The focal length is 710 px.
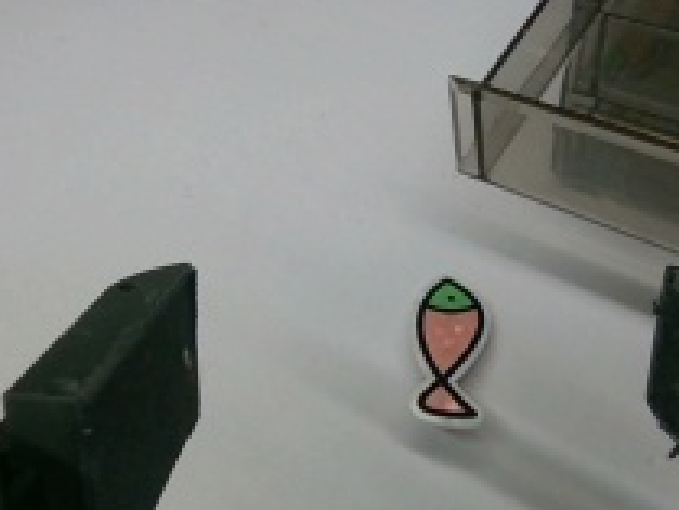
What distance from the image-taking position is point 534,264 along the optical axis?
22.8 cm

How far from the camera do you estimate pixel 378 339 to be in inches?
8.75

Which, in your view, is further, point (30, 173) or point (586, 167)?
point (30, 173)

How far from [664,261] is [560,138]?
4.06 inches

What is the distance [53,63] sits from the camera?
344 millimetres

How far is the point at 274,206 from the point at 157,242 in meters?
0.045

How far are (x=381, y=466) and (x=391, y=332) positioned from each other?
0.141ft

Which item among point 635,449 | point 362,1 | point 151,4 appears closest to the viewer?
point 635,449

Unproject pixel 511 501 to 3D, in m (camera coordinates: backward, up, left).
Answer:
(-0.186, -0.066, -0.046)

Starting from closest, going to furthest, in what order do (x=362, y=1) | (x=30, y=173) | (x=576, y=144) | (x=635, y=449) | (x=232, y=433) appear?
(x=576, y=144) < (x=635, y=449) < (x=232, y=433) < (x=30, y=173) < (x=362, y=1)

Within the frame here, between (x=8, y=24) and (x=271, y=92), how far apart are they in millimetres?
168

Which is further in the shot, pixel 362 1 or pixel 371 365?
pixel 362 1

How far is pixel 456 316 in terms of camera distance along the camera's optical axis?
0.219 metres

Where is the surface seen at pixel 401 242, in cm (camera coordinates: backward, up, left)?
(-24.3, 0.4, -2.1)

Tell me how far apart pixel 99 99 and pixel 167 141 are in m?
0.049

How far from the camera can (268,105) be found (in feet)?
0.975

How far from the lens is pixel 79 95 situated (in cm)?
32.4

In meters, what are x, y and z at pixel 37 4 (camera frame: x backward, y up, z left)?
(-0.379, 0.132, 0.159)

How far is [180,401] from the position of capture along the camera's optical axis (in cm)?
9.2

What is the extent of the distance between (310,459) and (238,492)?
0.022m

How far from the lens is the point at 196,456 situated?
0.689 ft

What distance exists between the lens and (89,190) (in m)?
0.286

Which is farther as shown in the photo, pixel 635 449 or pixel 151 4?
pixel 151 4
